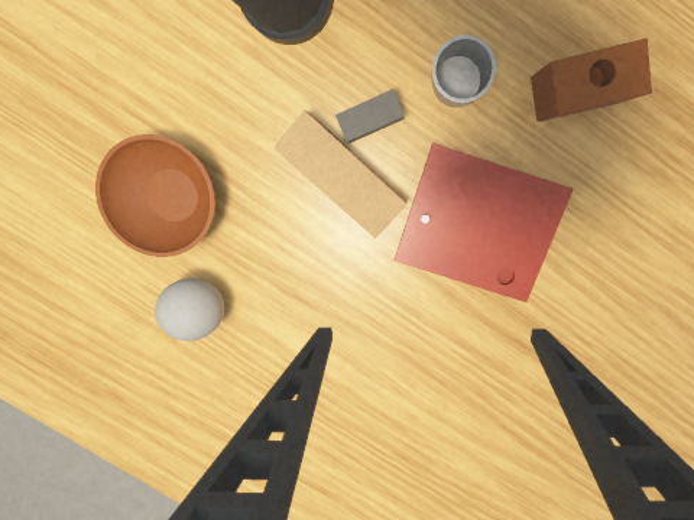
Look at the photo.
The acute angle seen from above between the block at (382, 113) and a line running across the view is 24°.
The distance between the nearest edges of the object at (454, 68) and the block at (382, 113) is 3.5 cm.
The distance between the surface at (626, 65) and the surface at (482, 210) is 17.1 cm.
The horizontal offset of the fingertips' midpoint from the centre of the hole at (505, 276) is 11.1 cm.
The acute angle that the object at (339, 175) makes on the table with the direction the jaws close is 42°.
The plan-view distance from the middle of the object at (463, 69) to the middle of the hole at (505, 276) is 20.5 cm.
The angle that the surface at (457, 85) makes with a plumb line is 90°.
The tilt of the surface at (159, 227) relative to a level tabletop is 37°.
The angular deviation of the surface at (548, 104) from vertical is 0°.
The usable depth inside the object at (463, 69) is 4.7 cm.
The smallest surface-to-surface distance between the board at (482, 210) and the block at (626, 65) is 5.0 cm.
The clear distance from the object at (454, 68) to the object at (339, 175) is 9.4 cm.
